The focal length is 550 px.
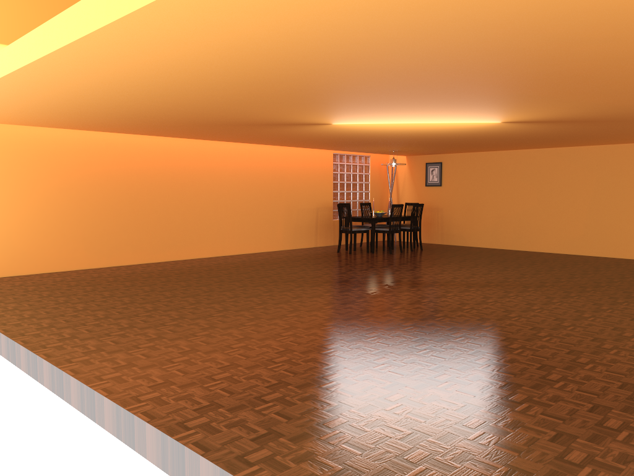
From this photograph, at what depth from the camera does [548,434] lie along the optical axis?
7.36 ft

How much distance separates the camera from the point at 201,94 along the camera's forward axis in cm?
412

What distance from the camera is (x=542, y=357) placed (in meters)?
3.28

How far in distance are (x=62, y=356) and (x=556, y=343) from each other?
3.12m

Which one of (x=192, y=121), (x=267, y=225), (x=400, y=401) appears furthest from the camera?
(x=267, y=225)

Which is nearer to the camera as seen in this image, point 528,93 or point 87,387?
point 87,387

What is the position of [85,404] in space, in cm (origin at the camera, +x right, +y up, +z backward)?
(-119, -85, -282)

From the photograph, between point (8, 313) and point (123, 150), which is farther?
point (123, 150)

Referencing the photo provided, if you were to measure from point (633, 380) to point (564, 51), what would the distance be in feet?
5.77

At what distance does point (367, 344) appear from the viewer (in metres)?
3.57

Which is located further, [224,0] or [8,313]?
[8,313]

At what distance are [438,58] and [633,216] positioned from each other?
6.57 meters

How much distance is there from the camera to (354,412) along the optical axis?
246 centimetres

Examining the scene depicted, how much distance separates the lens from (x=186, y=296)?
5.20 metres

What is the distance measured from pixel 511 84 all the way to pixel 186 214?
17.8ft

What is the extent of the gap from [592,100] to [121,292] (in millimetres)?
4552

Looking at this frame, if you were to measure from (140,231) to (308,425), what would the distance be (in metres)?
5.81

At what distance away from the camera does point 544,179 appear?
357 inches

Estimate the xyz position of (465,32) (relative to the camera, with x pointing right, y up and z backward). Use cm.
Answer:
(68, 94, -252)

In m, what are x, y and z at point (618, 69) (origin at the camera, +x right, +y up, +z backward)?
(1.80, 1.00, -3.27)

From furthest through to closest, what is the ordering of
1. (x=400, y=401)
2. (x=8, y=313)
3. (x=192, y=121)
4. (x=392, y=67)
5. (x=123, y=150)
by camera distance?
1. (x=123, y=150)
2. (x=192, y=121)
3. (x=8, y=313)
4. (x=392, y=67)
5. (x=400, y=401)

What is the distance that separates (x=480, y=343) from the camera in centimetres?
359

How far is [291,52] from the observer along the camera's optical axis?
9.48ft
